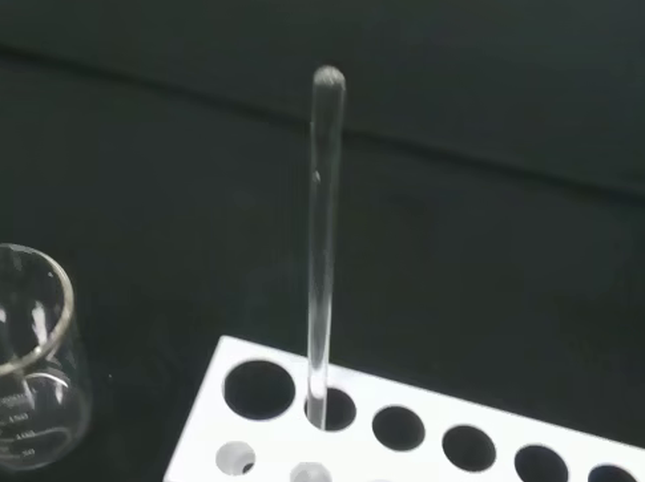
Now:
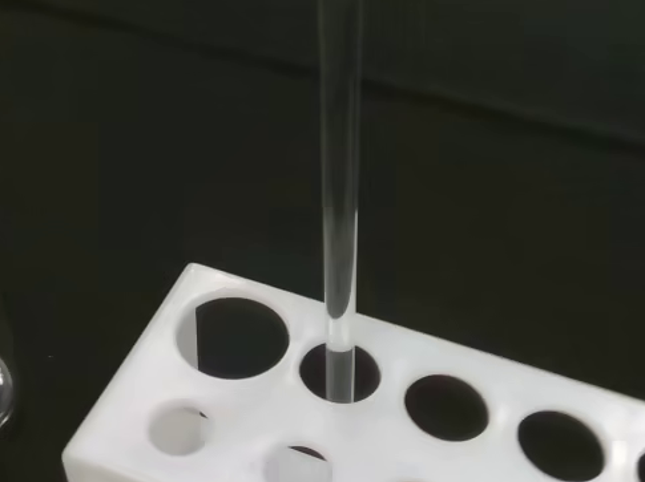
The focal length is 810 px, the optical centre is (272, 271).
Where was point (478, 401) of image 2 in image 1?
[418, 422]
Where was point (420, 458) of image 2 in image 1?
[384, 464]
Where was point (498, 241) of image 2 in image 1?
[430, 258]
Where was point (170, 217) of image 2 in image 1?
[180, 255]
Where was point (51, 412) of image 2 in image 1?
[117, 422]
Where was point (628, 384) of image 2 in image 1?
[523, 368]
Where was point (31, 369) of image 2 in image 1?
[96, 390]
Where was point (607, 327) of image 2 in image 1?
[509, 324]
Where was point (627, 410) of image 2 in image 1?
[508, 421]
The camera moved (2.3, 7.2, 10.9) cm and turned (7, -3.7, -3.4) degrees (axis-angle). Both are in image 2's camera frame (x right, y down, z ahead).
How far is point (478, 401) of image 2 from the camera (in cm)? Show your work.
Same point in image 1: (418, 422)
Lens distortion: small
Corrected for the turn = (418, 422) rotated by (-7, 3.7, 3.4) degrees = (466, 541)
Parallax in y = 541 − 401 = 140 px
Pixels from centre = 541 − 271 = 270 px
Depth = (focal length × move down − pixels from centre × move ahead) ÷ parallax = (810 × 7.2 − 270 × 10.9) ÷ 140 = (5832 − 2943) ÷ 140 = 2889 ÷ 140 = 20.6 cm
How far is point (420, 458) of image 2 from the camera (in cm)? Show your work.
Same point in image 1: (384, 464)
Lens distortion: small
Corrected for the turn = (384, 464) rotated by (-7, 3.7, 3.4) degrees = (428, 583)
Parallax in y = 583 − 458 = 125 px
Pixels from centre = 583 − 271 = 312 px
Depth = (focal length × move down − pixels from centre × move ahead) ÷ parallax = (810 × 7.2 − 312 × 10.9) ÷ 125 = (5832 − 3400.8) ÷ 125 = 2431.2 ÷ 125 = 19.4 cm
